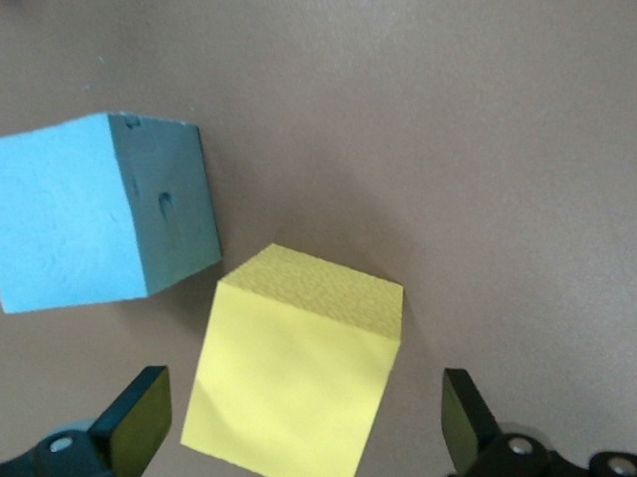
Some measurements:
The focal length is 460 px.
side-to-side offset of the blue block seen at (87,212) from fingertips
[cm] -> Left 7 cm.
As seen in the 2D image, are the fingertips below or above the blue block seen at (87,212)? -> Below.
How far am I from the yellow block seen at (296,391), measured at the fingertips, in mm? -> Roughly 23 mm.
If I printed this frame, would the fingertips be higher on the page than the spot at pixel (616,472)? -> Yes.
